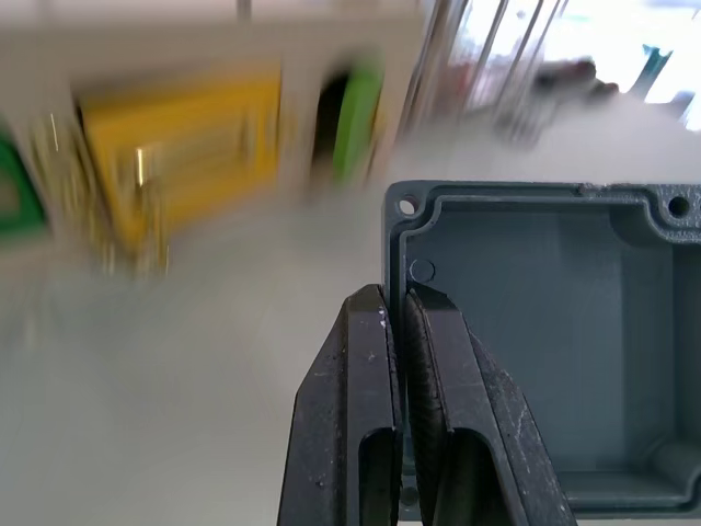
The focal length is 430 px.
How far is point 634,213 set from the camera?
0.326 ft

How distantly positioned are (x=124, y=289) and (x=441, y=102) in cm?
30.7

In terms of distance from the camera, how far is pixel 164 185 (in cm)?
22.8

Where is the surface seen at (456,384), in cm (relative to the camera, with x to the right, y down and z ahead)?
(1.6, 1.8, 6.3)

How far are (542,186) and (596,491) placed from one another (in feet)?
0.23

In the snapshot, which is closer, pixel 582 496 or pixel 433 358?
pixel 433 358

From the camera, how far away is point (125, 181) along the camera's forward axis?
211mm

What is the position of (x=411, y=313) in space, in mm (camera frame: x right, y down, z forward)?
(12, 10, 82)

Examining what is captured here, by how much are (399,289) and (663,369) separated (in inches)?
2.98

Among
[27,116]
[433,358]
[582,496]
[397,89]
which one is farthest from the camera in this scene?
[397,89]

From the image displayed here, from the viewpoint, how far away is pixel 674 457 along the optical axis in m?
0.10

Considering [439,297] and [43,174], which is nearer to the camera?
[439,297]

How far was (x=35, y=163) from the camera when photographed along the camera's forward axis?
197 mm

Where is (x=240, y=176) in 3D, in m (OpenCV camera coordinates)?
(-0.066, -0.050, 0.260)

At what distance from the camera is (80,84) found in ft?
0.61

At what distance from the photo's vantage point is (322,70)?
0.814 ft

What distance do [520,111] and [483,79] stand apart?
46mm

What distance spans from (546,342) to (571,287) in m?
0.01

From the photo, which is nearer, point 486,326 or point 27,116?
point 486,326

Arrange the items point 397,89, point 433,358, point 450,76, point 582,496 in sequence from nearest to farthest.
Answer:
point 433,358
point 582,496
point 397,89
point 450,76

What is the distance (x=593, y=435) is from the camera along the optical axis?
0.11 meters

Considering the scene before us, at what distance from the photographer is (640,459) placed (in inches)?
4.18

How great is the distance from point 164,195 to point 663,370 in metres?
0.23
